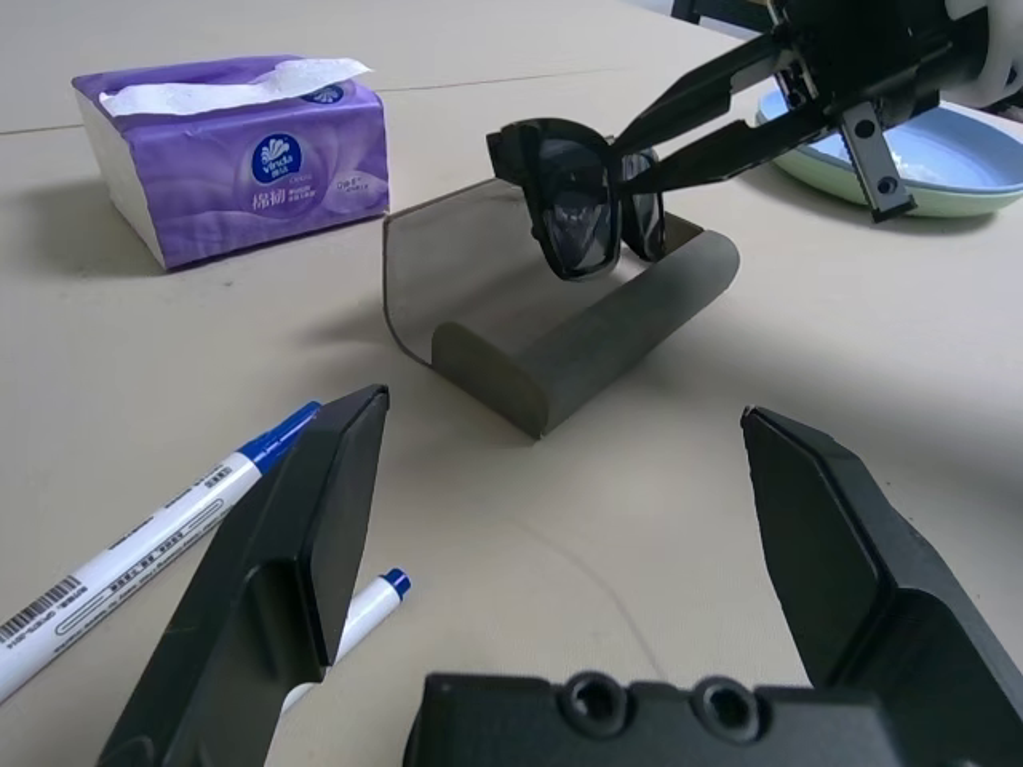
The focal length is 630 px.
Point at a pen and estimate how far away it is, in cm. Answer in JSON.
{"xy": [55, 622], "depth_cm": 14.6}
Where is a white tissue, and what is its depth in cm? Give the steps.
Pixel: (304, 75)
Endpoints: (106, 109), (366, 67)
Size in pixels = sqrt((366 - 106)**2 + (109 - 67)**2) = 263 px
Physical size ~ 11.6 cm
Distance from the camera = focal length * physical size / size in pixels = 630 * 11.6 / 263 = 27.8 cm
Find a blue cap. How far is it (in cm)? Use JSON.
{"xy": [258, 454], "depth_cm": 19.6}
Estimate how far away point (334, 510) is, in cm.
8.9
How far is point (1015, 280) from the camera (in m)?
0.347
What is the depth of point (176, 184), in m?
0.259
